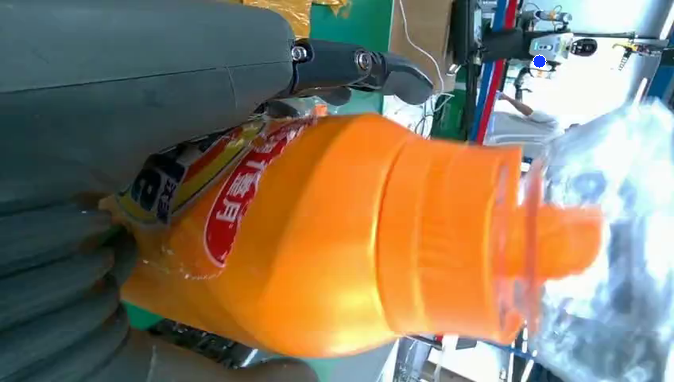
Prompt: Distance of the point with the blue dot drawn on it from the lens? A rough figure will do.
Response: Around 3.4 metres.

